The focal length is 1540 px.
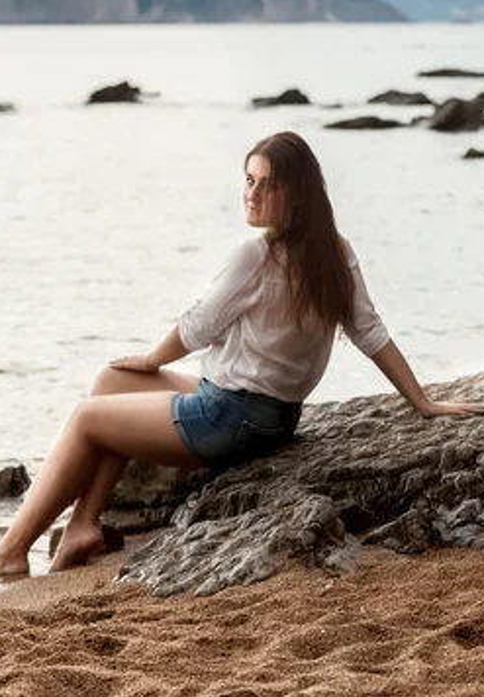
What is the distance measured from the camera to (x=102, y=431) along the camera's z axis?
6.67 metres

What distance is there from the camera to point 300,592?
558 cm

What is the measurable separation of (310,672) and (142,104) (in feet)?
168

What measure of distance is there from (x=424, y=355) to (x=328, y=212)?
255 inches

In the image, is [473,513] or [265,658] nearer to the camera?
[265,658]

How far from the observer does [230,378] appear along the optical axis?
6567 mm

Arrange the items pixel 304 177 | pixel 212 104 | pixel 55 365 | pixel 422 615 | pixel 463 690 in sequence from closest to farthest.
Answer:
pixel 463 690 → pixel 422 615 → pixel 304 177 → pixel 55 365 → pixel 212 104

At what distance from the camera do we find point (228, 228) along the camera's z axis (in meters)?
22.7

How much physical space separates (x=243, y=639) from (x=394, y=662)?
645 mm

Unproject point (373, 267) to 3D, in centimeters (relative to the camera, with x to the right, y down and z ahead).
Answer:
(159, -99, 1863)

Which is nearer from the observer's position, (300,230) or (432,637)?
(432,637)

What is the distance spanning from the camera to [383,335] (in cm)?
658

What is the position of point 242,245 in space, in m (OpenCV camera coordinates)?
(0.00, -0.43, 6.41)

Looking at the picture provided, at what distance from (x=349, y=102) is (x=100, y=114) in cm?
1097

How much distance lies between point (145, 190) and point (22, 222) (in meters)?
5.23

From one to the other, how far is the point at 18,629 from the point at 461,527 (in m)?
1.86

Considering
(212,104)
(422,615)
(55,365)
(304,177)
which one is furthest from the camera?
(212,104)

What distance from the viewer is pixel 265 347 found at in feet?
21.2

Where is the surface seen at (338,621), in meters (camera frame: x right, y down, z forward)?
(0.32, 0.90, 5.12)

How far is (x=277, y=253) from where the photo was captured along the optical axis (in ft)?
21.0

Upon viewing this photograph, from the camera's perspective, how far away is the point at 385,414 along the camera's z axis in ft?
23.0

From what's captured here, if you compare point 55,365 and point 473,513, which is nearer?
point 473,513

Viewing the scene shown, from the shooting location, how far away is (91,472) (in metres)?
6.86
